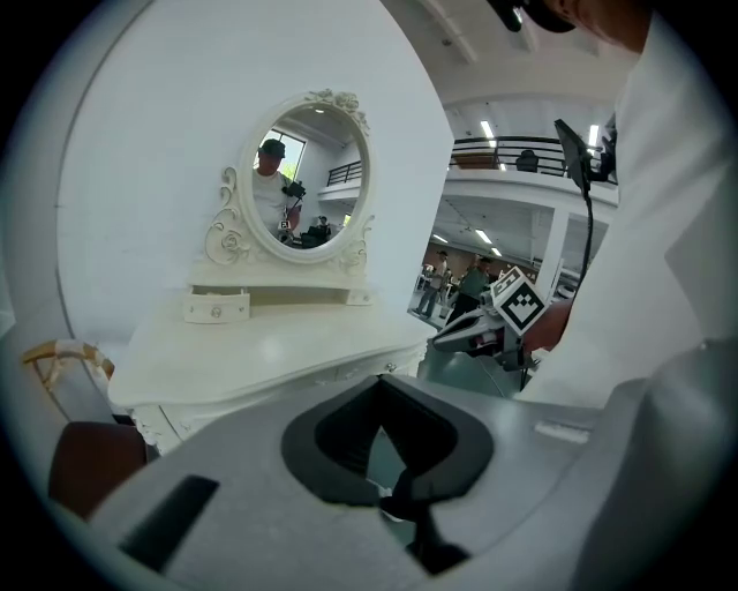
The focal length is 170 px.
At what distance from the camera does the small drawer near <215, 306> appear? In centimetres, please. Number only.
36.4
how far away is the spot at <378, 210> from the camera in this shot
In centimetres, please. Number only.
87.7
Checking: how far is the spot at <381, 255> from my camera right now? In centimetres, please. Number only.
102.0
